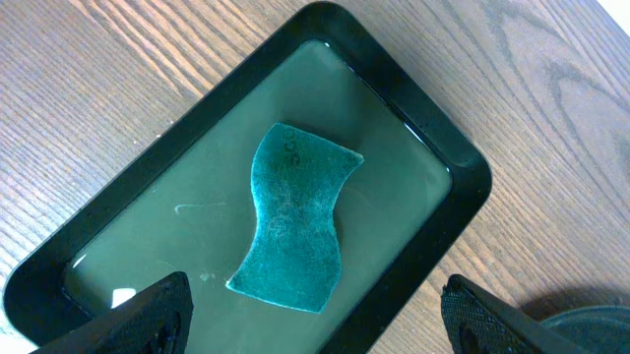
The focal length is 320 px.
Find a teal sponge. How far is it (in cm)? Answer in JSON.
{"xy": [296, 218], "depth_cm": 20.9}
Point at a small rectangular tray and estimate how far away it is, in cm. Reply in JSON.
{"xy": [463, 171], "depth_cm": 25.4}
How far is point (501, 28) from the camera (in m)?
0.29
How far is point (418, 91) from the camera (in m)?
0.23
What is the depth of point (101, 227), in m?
0.21
